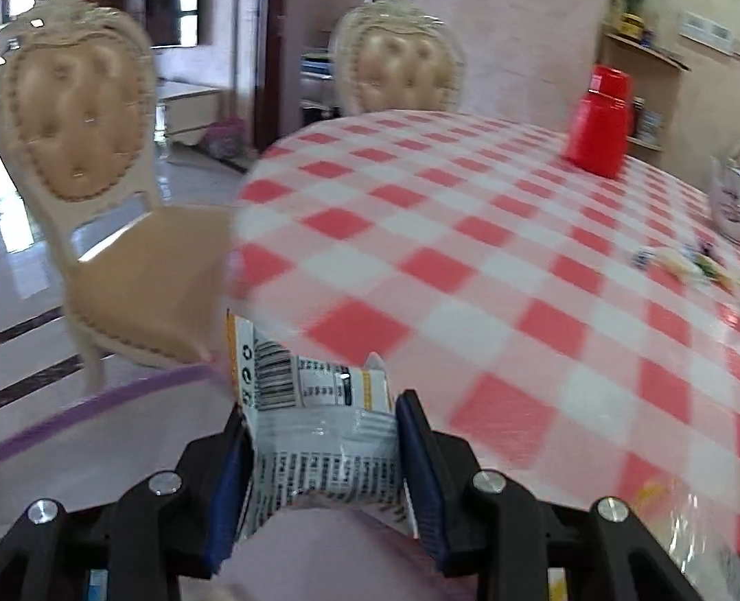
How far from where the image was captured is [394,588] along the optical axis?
0.186m

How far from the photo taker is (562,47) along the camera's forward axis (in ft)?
3.984

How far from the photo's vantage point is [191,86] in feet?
9.218

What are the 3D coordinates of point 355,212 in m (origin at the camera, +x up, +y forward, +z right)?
(0.091, 0.431, -0.015)

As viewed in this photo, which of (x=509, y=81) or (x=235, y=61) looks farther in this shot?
(x=235, y=61)

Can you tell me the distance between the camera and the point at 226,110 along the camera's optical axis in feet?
8.969

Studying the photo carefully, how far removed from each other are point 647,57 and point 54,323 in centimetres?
249.5

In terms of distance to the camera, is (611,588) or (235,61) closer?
(611,588)

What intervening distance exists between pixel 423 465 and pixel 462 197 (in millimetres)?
461

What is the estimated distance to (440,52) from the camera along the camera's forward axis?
4.390 ft

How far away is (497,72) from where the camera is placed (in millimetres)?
1430

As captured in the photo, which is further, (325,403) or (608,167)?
(608,167)

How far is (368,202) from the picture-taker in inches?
17.99

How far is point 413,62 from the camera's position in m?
1.292

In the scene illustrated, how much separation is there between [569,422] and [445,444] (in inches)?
7.08

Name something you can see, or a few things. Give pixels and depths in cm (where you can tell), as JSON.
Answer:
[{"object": "cake", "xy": [693, 540]}, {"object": "padded chair", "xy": [91, 136], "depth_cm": 73.8}, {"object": "red jug", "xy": [601, 129], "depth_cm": 71.7}, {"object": "red-checked table", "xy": [535, 274], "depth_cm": 37.8}, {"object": "small silver snack packet", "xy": [317, 431], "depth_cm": 10.0}, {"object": "teapot", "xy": [736, 201]}]

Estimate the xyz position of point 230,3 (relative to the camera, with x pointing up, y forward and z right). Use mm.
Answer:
(2054, 2260, -906)

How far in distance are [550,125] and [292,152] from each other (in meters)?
1.221
